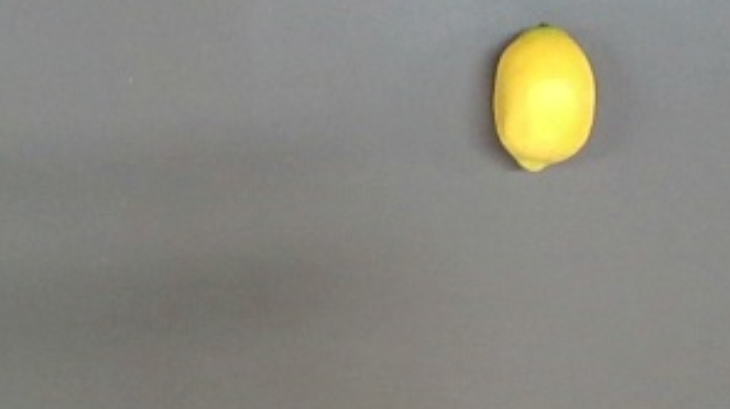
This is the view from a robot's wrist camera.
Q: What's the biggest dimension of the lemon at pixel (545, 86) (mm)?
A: About 88 mm.
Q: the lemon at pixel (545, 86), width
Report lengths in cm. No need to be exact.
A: That'd be about 6 cm.
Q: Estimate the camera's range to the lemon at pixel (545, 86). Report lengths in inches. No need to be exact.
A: Its depth is about 23 in.
